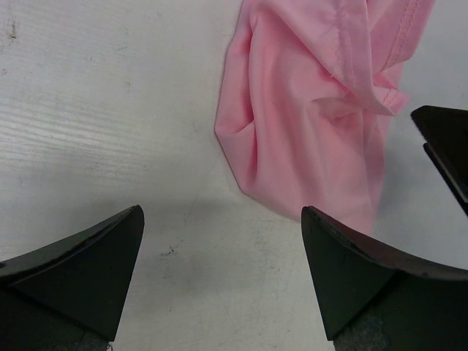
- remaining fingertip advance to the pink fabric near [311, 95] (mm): 96
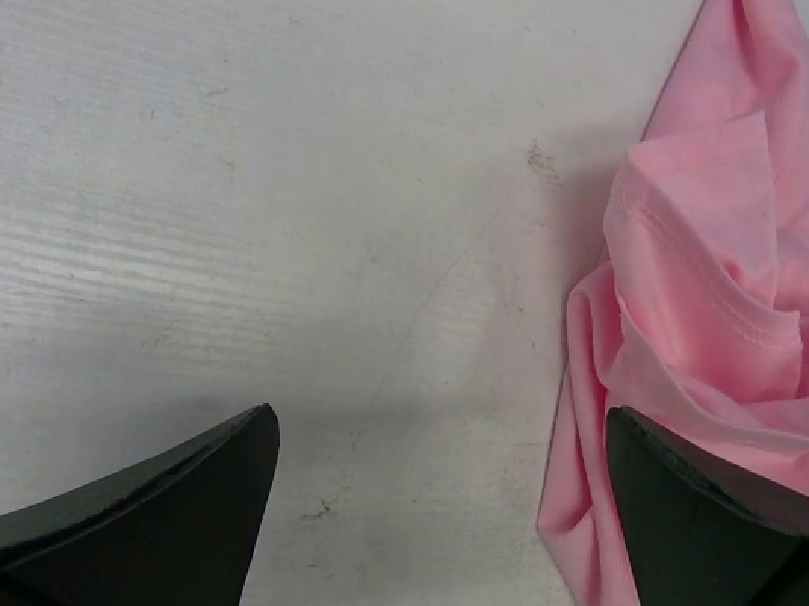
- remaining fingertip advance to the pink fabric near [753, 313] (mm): 72
